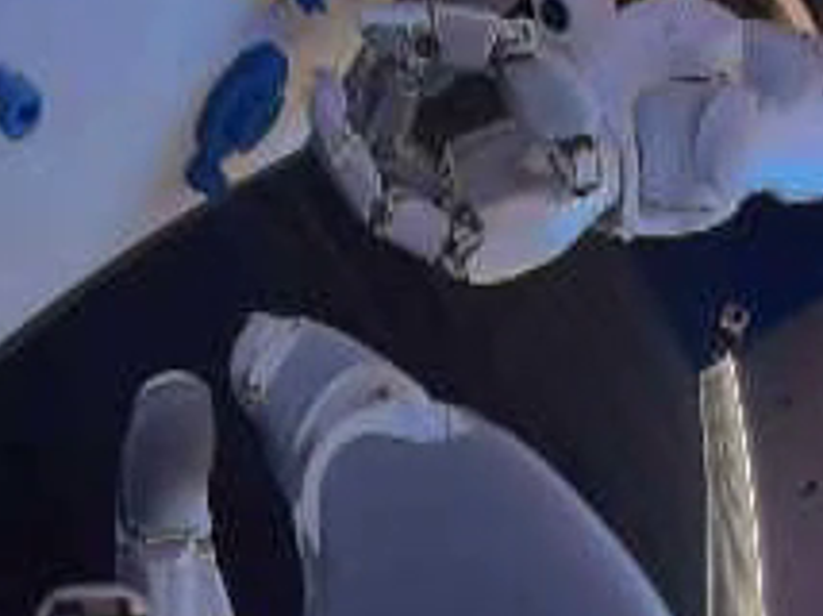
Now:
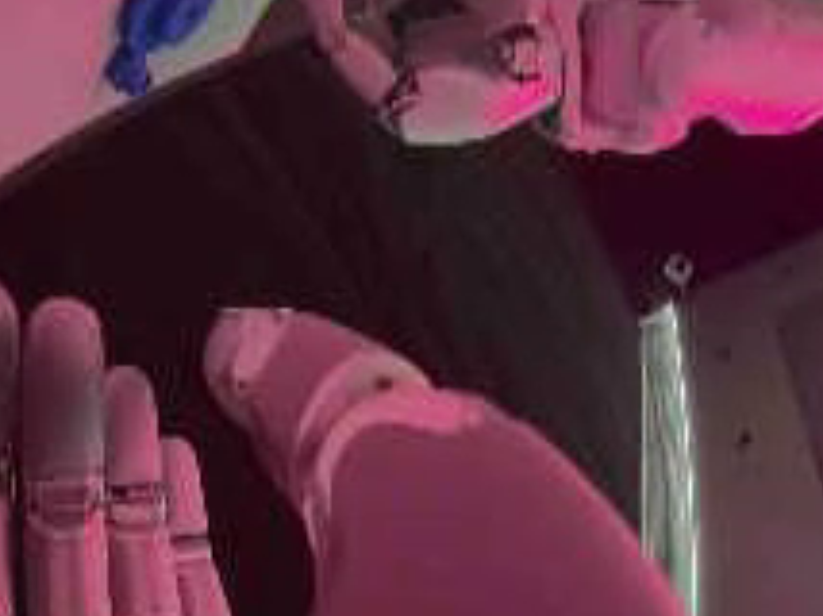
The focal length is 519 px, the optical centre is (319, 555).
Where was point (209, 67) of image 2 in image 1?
[277, 164]
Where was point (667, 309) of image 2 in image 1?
[725, 362]
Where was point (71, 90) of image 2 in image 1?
[157, 193]
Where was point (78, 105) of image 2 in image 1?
[164, 206]
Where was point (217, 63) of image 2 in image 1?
[283, 160]
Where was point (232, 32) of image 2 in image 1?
[296, 134]
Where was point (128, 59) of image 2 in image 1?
[206, 163]
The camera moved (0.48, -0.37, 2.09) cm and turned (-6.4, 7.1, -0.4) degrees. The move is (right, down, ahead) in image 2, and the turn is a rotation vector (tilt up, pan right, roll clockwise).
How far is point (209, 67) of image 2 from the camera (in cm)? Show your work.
Same point in image 1: (277, 164)
Lens distortion: too large to triangulate
Estimated depth ≈ 32.1 cm
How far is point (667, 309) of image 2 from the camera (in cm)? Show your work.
Same point in image 1: (725, 362)
Lens distortion: too large to triangulate
Estimated depth ≈ 223.3 cm
